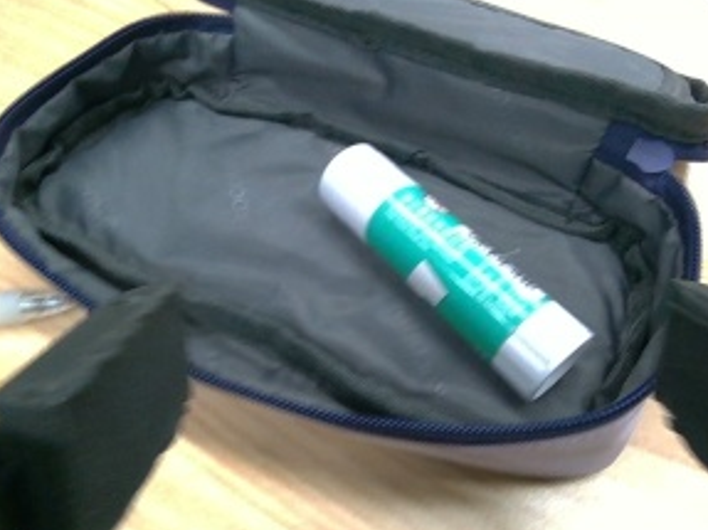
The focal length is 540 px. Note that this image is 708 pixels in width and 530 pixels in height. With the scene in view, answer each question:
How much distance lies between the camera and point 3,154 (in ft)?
0.570

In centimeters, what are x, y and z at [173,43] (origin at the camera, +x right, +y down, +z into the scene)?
(-7.2, -8.9, 21.7)

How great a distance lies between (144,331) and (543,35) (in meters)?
0.205

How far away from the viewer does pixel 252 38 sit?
21.7 cm

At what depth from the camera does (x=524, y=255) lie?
0.181 meters

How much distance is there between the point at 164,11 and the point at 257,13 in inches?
3.94

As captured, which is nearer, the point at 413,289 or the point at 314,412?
the point at 314,412

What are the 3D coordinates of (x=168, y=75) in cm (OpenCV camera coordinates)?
(-7.7, -8.0, 22.8)

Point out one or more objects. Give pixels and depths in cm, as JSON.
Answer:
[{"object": "blue zip", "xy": [223, 223], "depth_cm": 19.1}, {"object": "white-and-green glue stick", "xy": [457, 272], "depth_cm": 15.3}]

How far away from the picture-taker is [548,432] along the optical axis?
11.2 cm

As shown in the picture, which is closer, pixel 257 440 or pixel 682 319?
pixel 682 319

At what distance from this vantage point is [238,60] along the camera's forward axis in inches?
8.85

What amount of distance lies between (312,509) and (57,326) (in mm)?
105

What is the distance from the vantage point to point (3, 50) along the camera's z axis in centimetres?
26.9

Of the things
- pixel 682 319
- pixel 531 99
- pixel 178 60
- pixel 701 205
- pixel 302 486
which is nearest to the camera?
pixel 682 319

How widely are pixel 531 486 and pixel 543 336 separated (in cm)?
4.3

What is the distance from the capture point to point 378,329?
0.168 meters

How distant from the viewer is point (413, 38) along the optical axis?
18.4cm
